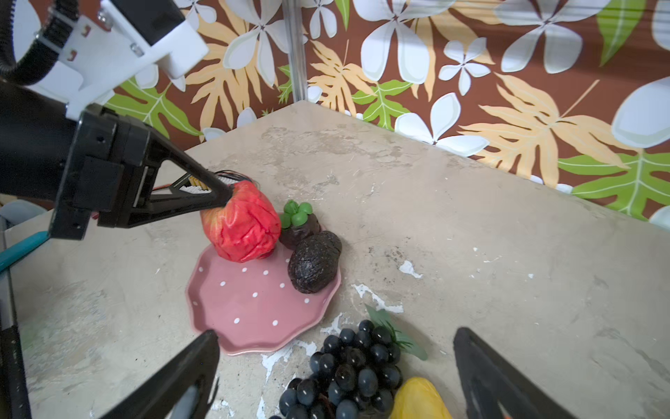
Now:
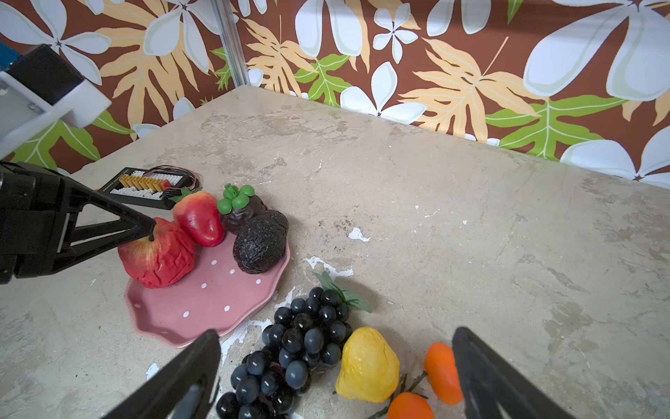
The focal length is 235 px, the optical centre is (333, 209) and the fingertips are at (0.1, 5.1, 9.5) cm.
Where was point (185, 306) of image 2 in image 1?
[236, 312]
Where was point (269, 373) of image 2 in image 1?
[318, 405]
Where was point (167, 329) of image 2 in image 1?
[219, 332]
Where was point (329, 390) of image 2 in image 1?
out of view
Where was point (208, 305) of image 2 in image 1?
[258, 316]
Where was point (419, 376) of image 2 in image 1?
out of view
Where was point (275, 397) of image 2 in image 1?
out of view
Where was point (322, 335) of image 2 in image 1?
[376, 378]
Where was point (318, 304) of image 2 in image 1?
[369, 340]
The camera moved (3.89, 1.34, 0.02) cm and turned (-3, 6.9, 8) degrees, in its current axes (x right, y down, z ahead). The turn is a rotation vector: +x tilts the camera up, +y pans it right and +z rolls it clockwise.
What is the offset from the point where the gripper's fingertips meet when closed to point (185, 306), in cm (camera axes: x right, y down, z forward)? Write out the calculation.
Match in image 1: (236, 312)
Lens distortion: small
With the camera's turn undone = (236, 312) rotated by (3, -6.9, -8) degrees = (219, 318)
Shift in x = 219 - 185 = 34 px
Pixels from centre = 219 - 333 = -114 px
Depth = (focal length × move right - pixels from centre × move ahead) / shift = (235 × 3.89 - (-114) × 0.02) / 34 = (914.15 - (-2.28)) / 34 = 916.43 / 34 = 27.0 cm
Right of the camera ≈ -17.1 cm
Down from the camera ≈ 10.4 cm
Offset = (right, down, depth) - fingertips = (-17.1, 10.4, 27.0) - (0.1, 5.1, 9.5) = (-17.2, 5.3, 17.5) cm
Between the fingers? no
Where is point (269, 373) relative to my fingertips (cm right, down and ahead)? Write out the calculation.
Match in image 1: (318, 405)
Lens distortion: small
With the camera's turn undone = (318, 405) rotated by (3, -6.9, -8) degrees = (316, 389)
Shift in x = 316 - 269 = 47 px
Pixels from centre = 316 - 333 = -17 px
Depth = (focal length × move right - pixels from centre × move ahead) / shift = (235 × 3.89 - (-17) × 0.02) / 47 = (914.15 - (-0.34)) / 47 = 914.49 / 47 = 19.5 cm
Right of the camera ≈ -5.2 cm
Down from the camera ≈ 12.7 cm
Offset = (right, down, depth) - fingertips = (-5.2, 12.7, 19.5) - (0.1, 5.1, 9.5) = (-5.3, 7.6, 10.0) cm
Between the fingers? no
